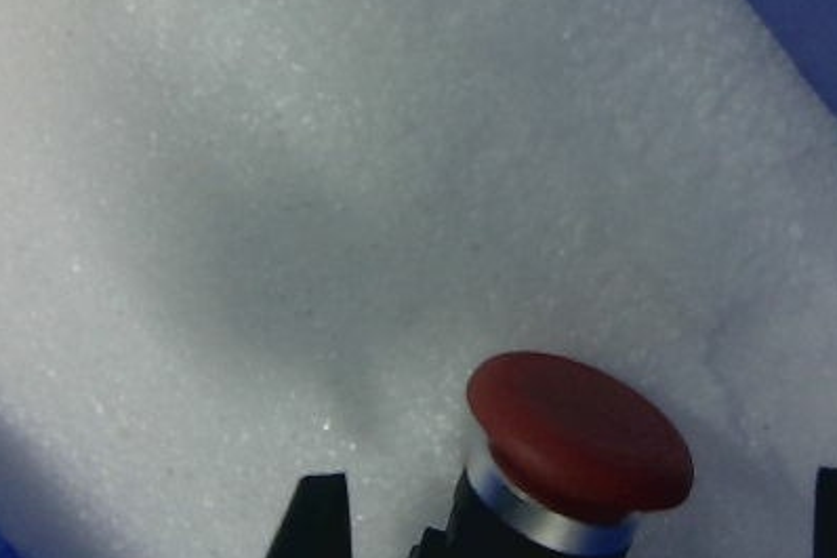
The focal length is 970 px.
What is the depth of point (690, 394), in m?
0.177
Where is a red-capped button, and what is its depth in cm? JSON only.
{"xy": [577, 439], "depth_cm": 14.8}
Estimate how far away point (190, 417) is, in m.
0.177
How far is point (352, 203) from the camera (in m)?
0.172
